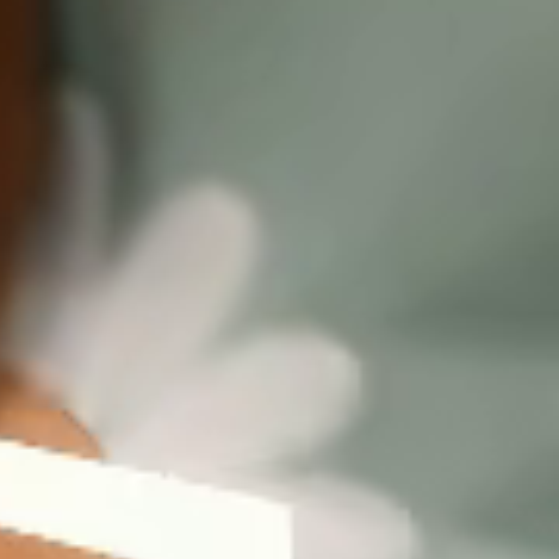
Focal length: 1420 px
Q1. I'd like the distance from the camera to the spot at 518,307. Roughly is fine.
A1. 15 cm

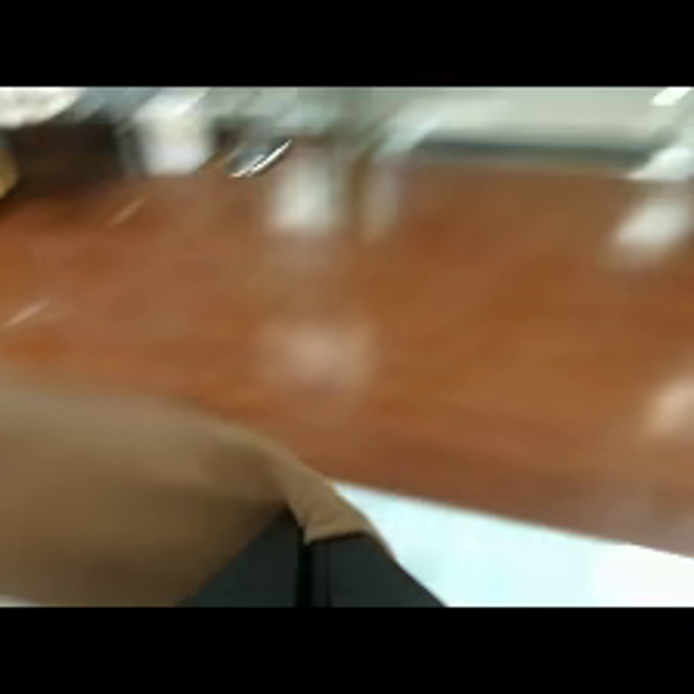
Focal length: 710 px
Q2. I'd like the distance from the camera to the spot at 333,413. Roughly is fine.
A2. 94 cm

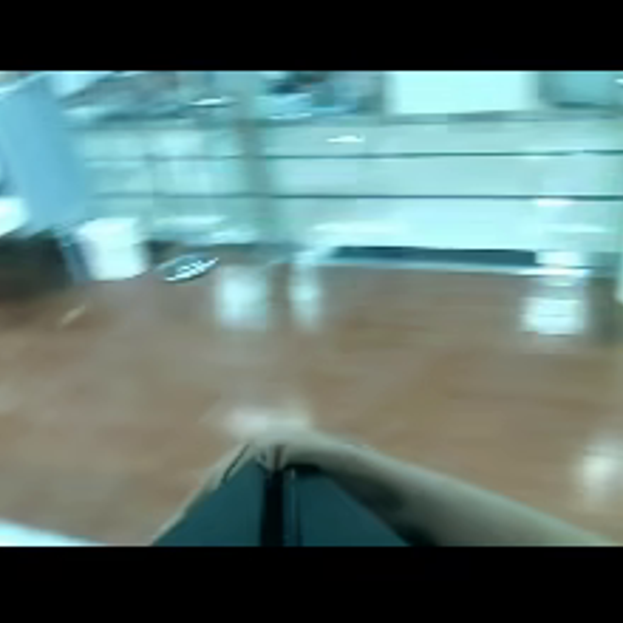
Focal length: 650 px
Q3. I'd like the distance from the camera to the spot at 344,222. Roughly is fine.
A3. 141 cm

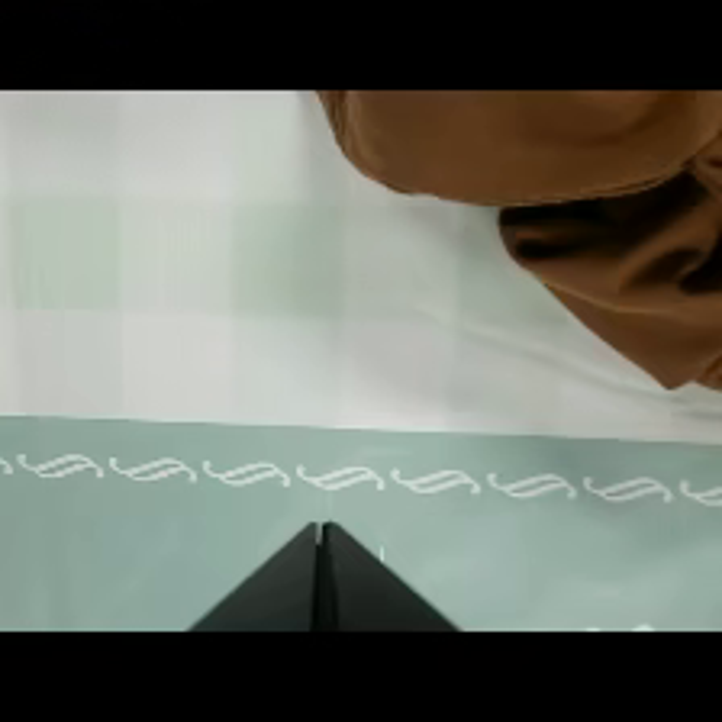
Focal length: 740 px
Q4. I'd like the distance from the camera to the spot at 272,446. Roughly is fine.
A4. 28 cm

